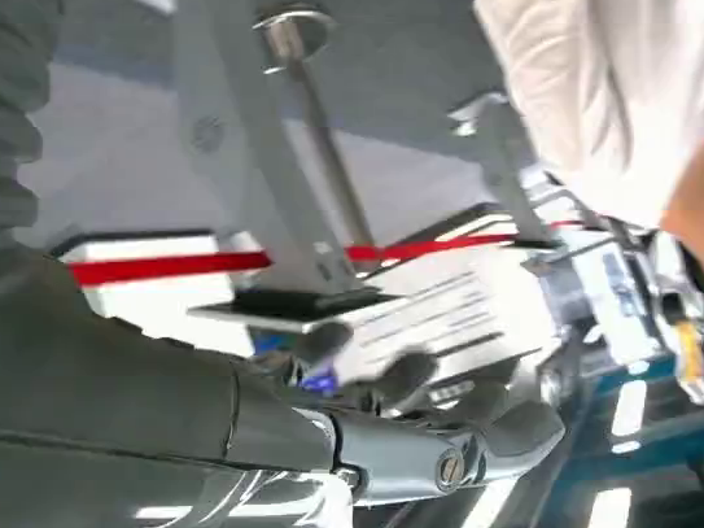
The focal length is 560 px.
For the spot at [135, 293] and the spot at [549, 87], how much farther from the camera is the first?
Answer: roughly 8.5 feet
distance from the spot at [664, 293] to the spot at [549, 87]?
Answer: roughly 4.0 feet
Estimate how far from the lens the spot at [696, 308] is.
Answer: roughly 5.0 feet
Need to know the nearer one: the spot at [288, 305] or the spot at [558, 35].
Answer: the spot at [558, 35]
